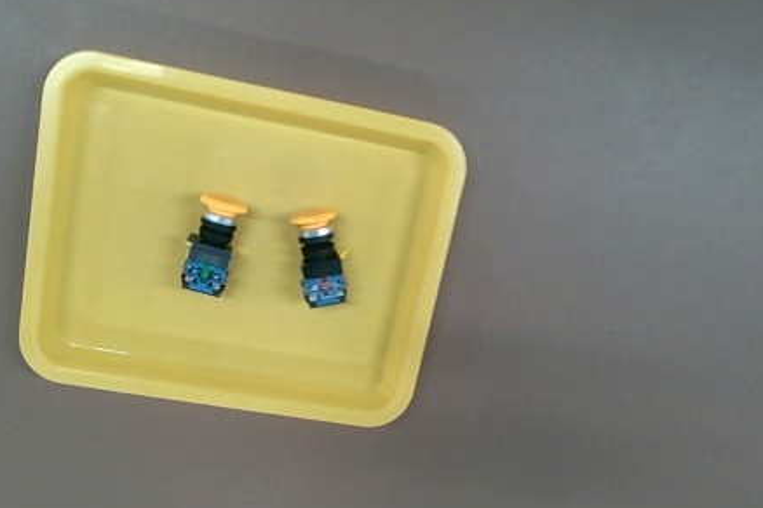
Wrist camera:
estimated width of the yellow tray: 33.1 cm
